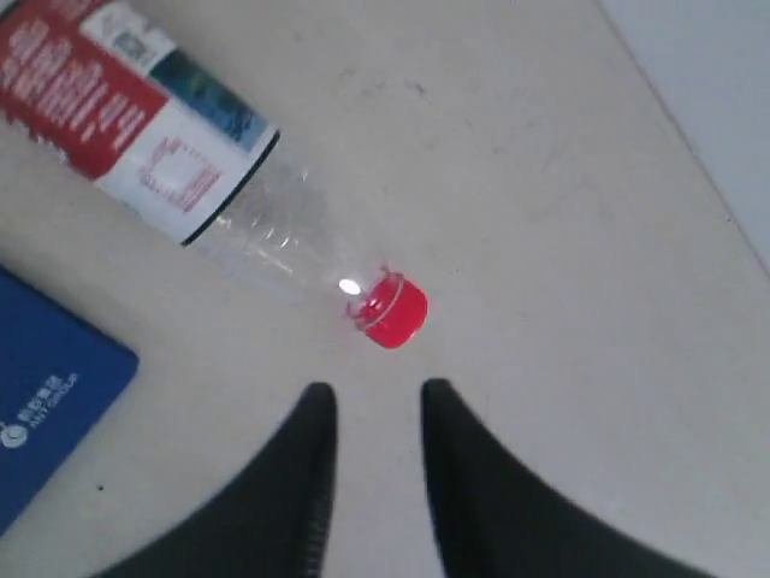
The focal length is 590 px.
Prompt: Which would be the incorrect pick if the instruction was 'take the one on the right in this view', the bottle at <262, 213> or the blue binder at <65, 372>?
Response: the blue binder

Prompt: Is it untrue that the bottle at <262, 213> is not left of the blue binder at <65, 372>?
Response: no

